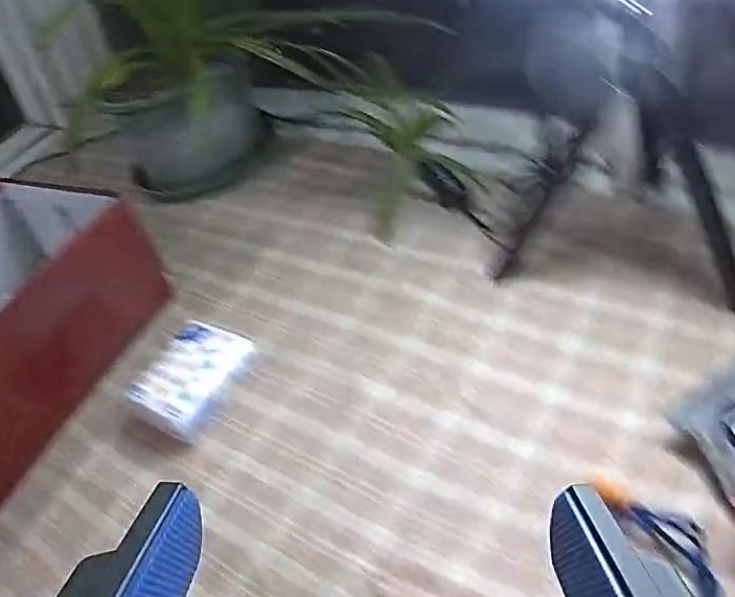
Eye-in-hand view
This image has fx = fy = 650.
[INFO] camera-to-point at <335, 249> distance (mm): 497
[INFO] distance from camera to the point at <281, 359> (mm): 424
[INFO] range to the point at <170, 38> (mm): 528
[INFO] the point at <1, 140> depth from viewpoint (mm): 791
